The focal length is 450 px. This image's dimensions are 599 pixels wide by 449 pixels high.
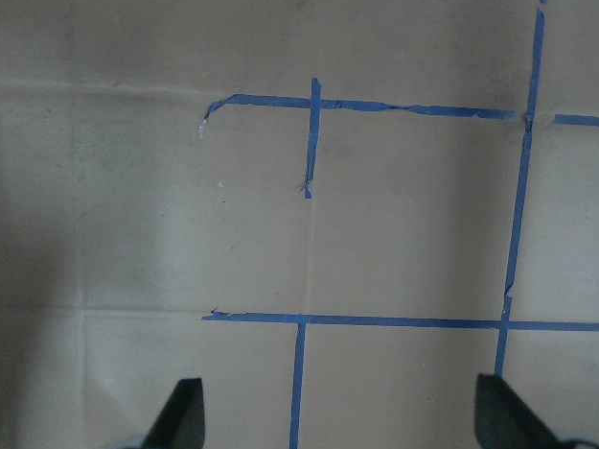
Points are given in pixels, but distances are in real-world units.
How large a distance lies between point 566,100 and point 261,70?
336 mm

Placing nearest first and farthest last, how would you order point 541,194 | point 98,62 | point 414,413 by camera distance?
1. point 98,62
2. point 541,194
3. point 414,413

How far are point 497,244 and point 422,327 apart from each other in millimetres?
129

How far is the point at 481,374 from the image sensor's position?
1.740 ft

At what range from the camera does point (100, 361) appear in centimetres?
50.6

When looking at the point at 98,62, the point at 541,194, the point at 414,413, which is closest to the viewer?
the point at 98,62

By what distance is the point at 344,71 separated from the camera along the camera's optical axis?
47.1 cm

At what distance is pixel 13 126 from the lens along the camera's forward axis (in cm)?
46.4

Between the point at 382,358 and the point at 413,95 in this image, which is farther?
the point at 382,358

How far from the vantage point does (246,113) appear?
47.3cm

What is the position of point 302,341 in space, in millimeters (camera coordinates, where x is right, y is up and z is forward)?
(3, -134, 514)

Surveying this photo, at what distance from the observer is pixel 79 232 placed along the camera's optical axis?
48.4 centimetres

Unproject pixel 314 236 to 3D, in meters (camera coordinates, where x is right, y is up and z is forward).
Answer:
(0.017, -0.013, 0.496)

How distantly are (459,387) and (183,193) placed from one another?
39.4cm

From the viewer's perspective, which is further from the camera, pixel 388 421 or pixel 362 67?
pixel 388 421

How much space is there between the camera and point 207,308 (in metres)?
0.503

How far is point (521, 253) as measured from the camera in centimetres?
51.0

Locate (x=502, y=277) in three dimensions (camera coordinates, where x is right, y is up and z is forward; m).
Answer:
(0.235, -0.062, 0.513)

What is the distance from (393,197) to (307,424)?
287mm

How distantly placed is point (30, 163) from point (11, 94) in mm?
72

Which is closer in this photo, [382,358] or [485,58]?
[485,58]

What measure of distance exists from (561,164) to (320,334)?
0.332 meters

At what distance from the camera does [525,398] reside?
539mm
